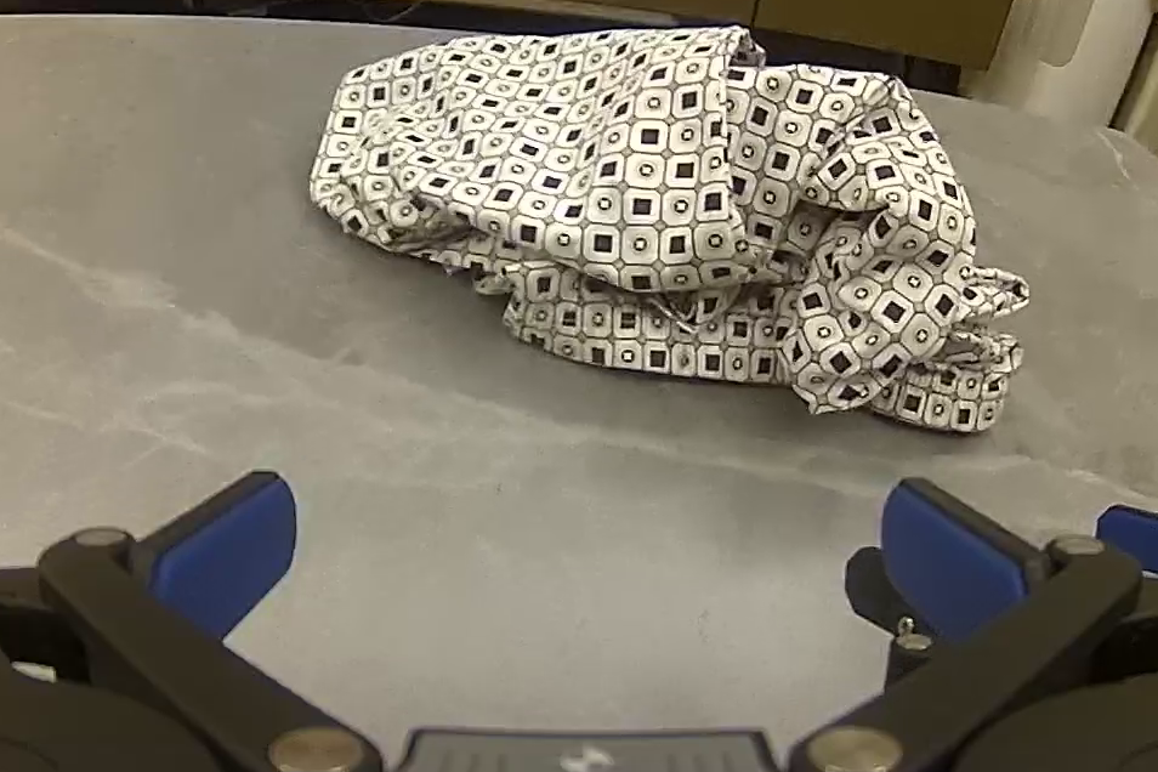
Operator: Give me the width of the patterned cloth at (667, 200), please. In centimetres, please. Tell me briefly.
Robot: Probably around 13.4 centimeters.
